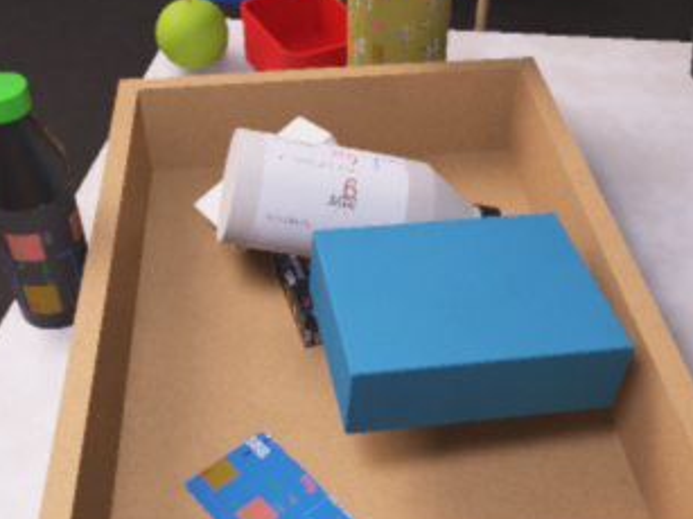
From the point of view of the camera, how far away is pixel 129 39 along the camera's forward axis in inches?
101.11

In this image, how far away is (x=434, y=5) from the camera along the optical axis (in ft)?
2.126

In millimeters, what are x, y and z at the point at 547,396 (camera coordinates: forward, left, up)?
(460, -100, -68)

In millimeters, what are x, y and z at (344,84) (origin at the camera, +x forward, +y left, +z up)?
(653, 2, 126)

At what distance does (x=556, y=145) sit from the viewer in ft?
1.917

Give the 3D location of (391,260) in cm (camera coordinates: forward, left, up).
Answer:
(48.2, -2.4, -0.1)

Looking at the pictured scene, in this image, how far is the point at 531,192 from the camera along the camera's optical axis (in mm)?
645

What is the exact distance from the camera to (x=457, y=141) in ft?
2.281

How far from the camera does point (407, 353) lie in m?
0.433

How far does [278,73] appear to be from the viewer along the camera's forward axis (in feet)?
2.145

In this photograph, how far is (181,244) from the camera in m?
0.623

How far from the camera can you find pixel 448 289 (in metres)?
0.468
